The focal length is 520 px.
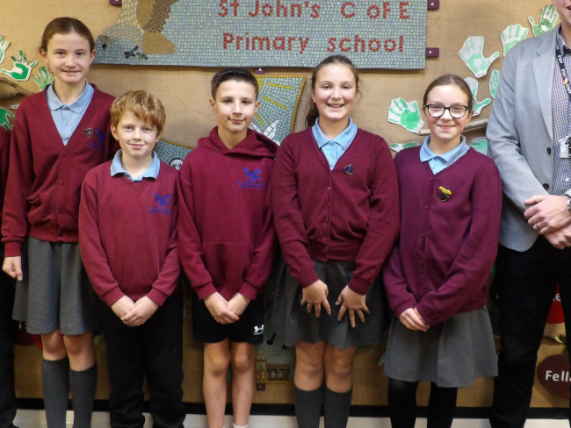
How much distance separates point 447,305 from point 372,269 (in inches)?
10.5

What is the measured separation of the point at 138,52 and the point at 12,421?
1.59 metres

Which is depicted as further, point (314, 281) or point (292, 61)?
point (292, 61)

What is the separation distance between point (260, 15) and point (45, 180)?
41.7 inches

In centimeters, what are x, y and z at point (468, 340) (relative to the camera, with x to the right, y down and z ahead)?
(62, 43, 176)

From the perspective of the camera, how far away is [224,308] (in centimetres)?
190

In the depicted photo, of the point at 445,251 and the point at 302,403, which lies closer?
the point at 445,251

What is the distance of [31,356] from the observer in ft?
7.76

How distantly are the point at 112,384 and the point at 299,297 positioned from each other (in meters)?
0.80

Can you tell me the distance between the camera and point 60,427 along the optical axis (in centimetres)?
213

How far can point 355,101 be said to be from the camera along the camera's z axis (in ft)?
7.07

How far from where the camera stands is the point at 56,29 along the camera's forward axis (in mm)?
1982

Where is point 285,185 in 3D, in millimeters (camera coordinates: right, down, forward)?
(3, -102, 1858)

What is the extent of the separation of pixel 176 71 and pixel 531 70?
1.39 m

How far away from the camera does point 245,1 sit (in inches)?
83.7

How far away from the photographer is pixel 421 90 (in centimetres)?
214

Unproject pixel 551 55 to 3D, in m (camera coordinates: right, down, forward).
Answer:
(0.92, -0.55, 1.76)

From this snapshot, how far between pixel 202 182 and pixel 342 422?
1058 millimetres

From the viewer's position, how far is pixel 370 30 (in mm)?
2102

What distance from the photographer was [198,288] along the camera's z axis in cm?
190

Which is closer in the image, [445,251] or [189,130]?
[445,251]
